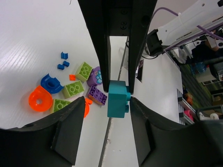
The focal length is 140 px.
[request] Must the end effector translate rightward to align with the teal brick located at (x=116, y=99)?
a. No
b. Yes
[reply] b. Yes
